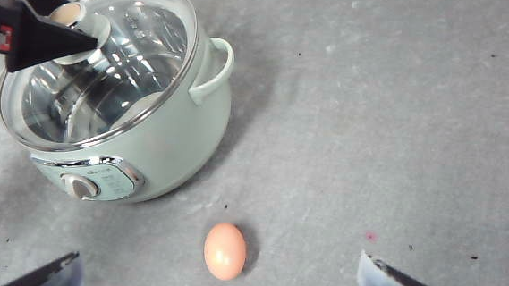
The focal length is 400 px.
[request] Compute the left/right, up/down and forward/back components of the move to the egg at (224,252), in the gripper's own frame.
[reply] Left 4 mm; down 131 mm; forward 228 mm.
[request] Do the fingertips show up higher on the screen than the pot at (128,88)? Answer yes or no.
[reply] No.
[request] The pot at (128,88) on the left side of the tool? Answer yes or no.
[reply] yes
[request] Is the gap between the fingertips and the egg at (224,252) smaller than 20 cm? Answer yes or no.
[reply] no
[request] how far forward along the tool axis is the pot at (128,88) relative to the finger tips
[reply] Approx. 425 mm.
